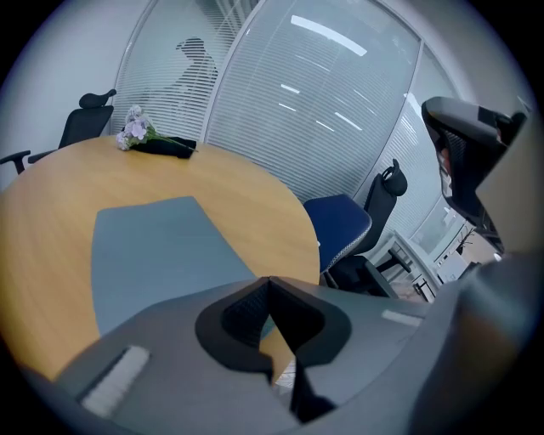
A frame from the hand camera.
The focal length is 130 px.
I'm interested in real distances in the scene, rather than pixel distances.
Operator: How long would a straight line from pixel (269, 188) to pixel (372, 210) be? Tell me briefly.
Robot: It comes to 61 centimetres.
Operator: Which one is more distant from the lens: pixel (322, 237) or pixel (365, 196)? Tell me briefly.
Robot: I'd go with pixel (365, 196).
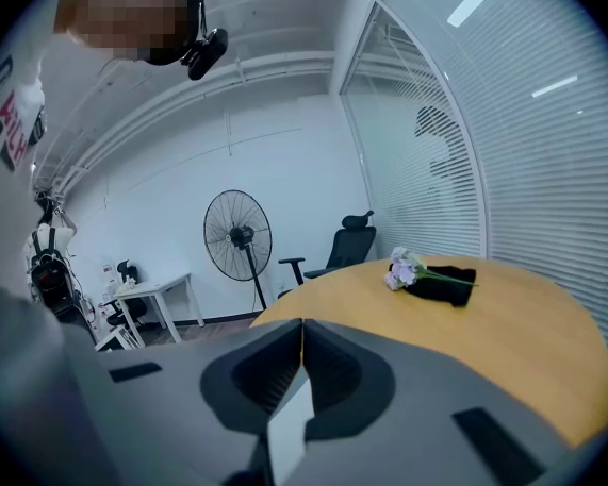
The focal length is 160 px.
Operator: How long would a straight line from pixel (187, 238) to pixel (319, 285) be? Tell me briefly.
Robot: It comes to 185 centimetres.
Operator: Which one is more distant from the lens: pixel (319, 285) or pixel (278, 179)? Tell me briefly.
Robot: I'd go with pixel (278, 179).
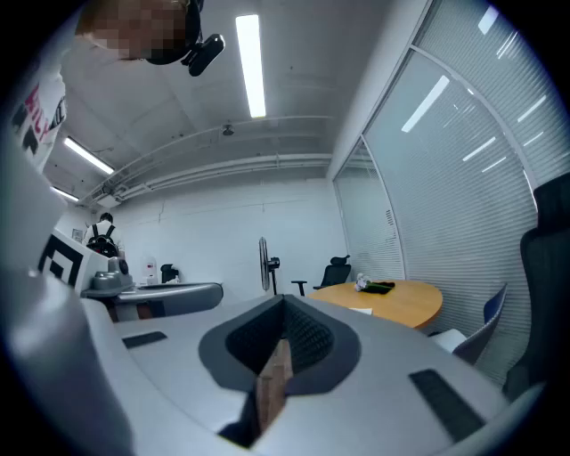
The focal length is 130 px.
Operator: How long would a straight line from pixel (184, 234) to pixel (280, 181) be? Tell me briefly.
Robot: It comes to 229 centimetres.
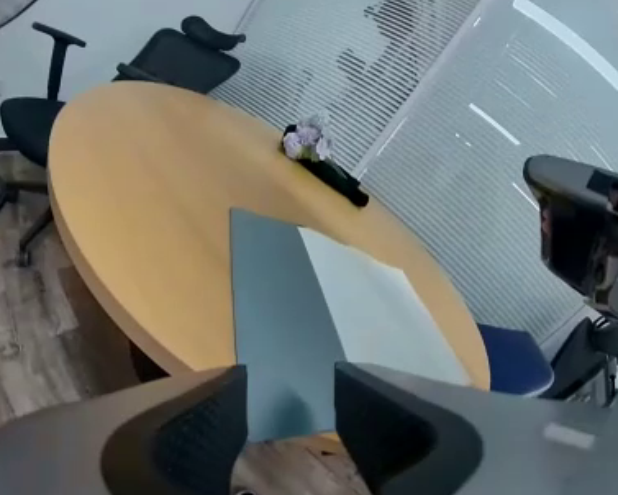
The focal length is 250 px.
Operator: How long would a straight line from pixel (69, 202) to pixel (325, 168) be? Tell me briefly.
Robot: It comes to 59 centimetres.
